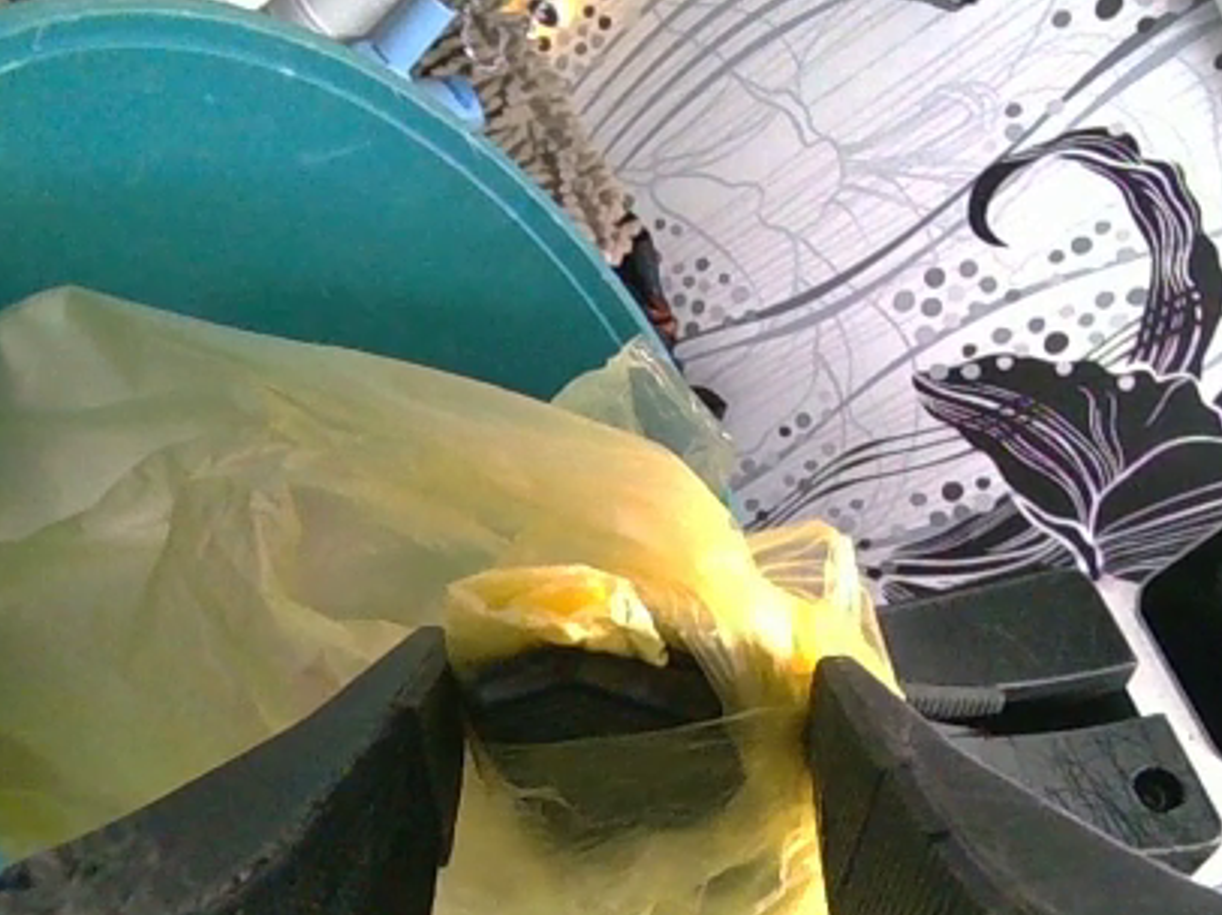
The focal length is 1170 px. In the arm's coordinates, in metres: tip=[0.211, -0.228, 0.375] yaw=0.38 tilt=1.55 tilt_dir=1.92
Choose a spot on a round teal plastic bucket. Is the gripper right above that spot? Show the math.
Round teal plastic bucket: at (188, 158)
Spot straight below the gripper: (630, 666)
Offset right in the picture ≈ -0.041 m
Offset up in the picture ≈ 0.175 m
Picture right, in the arm's axes = (cos(yaw), sin(yaw)) = (cos(0.38), sin(0.38)) = (0.929, 0.371)
Picture up, in the arm's axes = (-sin(yaw), cos(yaw)) = (-0.371, 0.929)
Move = offset right × picture right + offset up × picture up = -0.041 × (0.929, 0.371) + 0.175 × (-0.371, 0.929) = (-0.103, 0.147) m
New position = tip + move = (0.211, -0.228) + (-0.103, 0.147) = (0.108, -0.081) m
Distance to move = √((-0.103)² + 0.147²) = 0.179 m
Lined up (within 0.02 m)? 0.179 ≥ 0.02, so no
